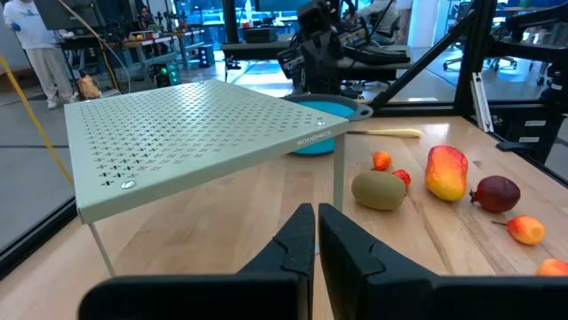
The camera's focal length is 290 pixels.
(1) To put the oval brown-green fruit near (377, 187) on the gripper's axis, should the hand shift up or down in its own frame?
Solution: down
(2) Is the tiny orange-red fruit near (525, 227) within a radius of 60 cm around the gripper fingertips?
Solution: yes
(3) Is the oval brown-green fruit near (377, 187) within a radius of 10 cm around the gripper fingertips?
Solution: no
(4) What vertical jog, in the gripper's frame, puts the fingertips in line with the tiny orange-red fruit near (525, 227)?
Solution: down 12.1 cm
